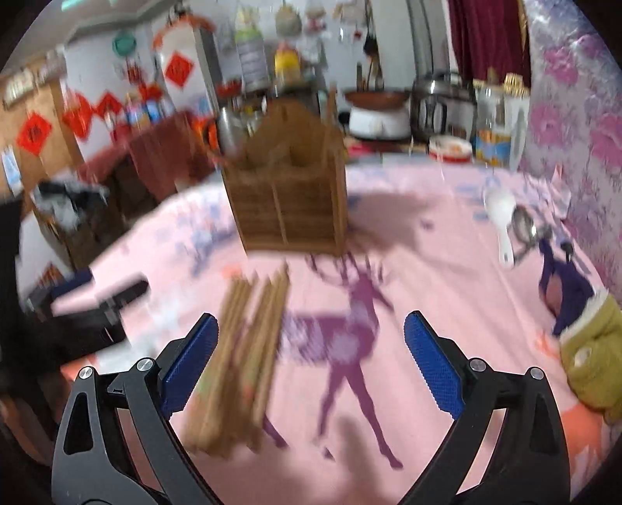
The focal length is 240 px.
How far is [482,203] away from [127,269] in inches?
26.36

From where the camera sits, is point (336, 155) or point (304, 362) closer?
point (304, 362)

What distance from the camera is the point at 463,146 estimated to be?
0.496 m

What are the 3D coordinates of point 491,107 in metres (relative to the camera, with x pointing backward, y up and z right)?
(-0.421, 0.378, 0.484)

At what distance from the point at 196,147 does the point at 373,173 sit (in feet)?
6.372

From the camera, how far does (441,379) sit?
2.65 inches

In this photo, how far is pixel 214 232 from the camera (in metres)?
0.392

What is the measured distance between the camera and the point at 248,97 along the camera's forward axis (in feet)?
5.974

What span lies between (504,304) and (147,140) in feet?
6.406

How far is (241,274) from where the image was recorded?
300 mm

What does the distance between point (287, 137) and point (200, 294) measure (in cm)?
23.0

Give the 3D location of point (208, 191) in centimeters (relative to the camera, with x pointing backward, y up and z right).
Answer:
(-57.6, 14.9, -27.1)

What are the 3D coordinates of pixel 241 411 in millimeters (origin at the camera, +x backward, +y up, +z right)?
(-153, -132, -56)

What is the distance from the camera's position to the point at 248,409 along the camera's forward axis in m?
0.155

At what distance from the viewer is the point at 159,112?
141.3 cm

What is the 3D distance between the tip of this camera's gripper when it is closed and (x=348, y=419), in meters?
0.094

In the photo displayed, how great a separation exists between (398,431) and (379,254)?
20.7cm

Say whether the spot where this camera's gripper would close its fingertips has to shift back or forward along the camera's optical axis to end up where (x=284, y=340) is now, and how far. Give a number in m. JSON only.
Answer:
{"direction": "forward", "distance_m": 0.082}

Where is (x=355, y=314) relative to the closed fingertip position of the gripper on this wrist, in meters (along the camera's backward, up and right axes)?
(-0.095, -0.028, 0.042)

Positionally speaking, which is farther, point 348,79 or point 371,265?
point 348,79

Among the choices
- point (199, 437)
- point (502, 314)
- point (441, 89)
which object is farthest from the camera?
point (441, 89)

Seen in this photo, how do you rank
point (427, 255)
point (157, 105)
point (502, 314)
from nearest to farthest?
point (502, 314) < point (427, 255) < point (157, 105)

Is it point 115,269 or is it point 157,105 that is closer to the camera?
point 115,269

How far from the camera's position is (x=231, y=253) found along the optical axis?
1.115 feet

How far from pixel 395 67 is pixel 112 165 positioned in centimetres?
236.3

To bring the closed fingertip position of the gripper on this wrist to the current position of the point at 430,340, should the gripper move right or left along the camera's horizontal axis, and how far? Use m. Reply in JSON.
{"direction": "right", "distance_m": 0.046}

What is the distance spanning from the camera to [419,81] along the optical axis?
0.650 meters
